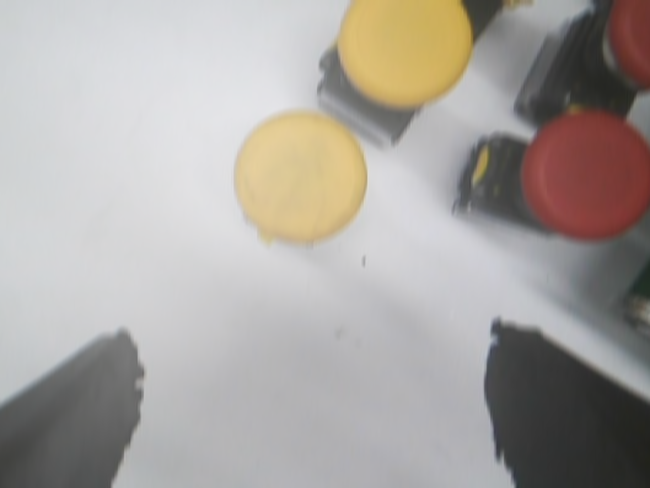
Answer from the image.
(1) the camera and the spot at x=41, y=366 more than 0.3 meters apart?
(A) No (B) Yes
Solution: (A)
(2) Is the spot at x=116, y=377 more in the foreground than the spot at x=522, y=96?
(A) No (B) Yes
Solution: (B)
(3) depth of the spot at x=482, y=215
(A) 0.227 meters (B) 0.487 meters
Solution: (A)
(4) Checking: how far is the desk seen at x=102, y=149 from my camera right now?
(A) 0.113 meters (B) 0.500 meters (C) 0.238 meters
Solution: (C)
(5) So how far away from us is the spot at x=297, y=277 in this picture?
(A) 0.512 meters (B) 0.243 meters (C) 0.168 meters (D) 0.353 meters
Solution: (B)
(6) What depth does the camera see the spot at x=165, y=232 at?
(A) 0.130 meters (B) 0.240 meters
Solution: (B)
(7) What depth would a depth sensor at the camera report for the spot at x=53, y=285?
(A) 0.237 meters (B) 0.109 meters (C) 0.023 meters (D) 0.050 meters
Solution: (A)
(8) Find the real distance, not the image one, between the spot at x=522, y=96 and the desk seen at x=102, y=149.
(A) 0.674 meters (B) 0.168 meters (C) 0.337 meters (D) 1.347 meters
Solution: (B)
